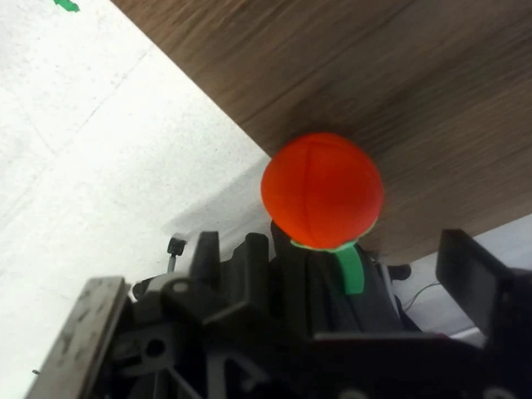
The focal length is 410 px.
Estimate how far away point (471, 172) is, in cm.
20.7
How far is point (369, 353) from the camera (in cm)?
8.5
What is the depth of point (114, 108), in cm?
100.5
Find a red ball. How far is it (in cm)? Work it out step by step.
Pixel: (322, 189)
Edge pixels: (281, 149), (365, 233)
Span in pixels = √((365 - 281)² + (233 - 149)²) = 119 px
True span ≈ 5.2 cm
Distance from the camera = focal length × true span / span in pixels = 410 × 5.2 / 119 = 17.9 cm
